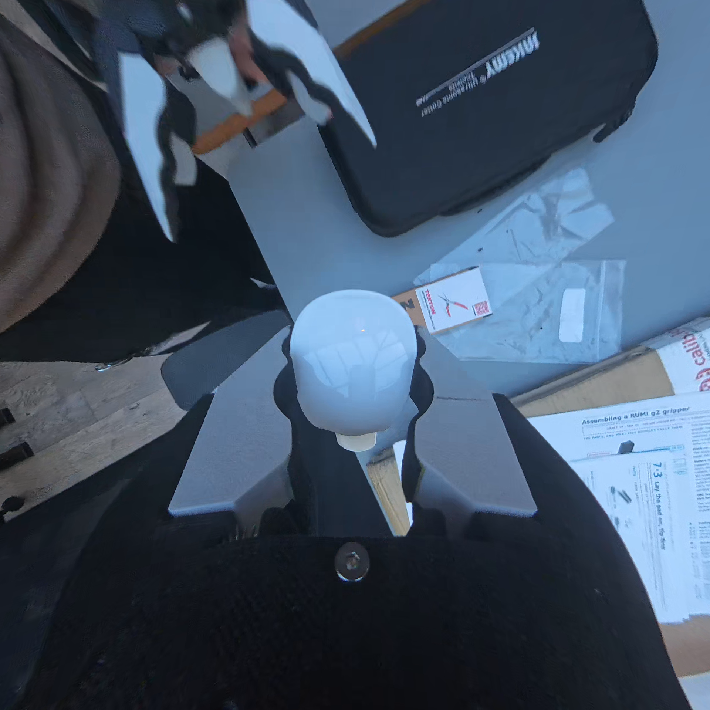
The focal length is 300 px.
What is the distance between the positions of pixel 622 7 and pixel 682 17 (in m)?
0.141

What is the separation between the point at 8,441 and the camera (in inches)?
57.57

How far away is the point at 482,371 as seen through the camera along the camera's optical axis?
1.341 ft

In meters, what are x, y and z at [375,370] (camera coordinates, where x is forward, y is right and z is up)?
(0.115, 0.008, -0.006)

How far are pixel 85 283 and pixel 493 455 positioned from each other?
42.4 centimetres

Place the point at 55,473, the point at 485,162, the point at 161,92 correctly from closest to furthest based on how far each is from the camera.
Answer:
the point at 161,92 < the point at 485,162 < the point at 55,473

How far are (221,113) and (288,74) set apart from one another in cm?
24.2

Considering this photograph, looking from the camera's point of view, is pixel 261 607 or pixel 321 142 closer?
pixel 261 607

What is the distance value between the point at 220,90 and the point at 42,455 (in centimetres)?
199.9

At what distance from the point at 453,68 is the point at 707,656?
75.0cm

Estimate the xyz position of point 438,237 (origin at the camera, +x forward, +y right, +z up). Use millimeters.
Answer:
(394, 110, 155)

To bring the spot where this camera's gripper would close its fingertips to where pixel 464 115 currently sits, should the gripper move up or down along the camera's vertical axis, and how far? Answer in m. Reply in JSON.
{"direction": "up", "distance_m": 0.231}

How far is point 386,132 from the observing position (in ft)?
1.033

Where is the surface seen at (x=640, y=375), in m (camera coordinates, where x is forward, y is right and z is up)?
(0.350, 0.335, -0.025)

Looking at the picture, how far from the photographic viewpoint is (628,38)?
0.908 feet

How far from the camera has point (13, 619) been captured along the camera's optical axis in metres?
0.349

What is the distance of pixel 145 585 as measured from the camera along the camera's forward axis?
0.051 m

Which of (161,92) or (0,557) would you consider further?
(0,557)

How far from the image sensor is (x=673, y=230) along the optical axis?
1.169 ft

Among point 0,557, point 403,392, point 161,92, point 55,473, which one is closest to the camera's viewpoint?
point 403,392

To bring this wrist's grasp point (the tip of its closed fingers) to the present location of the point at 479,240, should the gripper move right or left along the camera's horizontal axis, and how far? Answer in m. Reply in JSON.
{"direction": "right", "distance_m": 0.162}

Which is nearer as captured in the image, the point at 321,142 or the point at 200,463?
the point at 200,463

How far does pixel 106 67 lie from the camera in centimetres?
18.0

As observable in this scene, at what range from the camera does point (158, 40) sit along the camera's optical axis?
18.0 centimetres

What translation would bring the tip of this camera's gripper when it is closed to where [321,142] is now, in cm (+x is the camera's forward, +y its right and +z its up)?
(24.5, -4.5, 27.1)

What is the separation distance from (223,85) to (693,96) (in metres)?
0.503

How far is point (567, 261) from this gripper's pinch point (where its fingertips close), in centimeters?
36.4
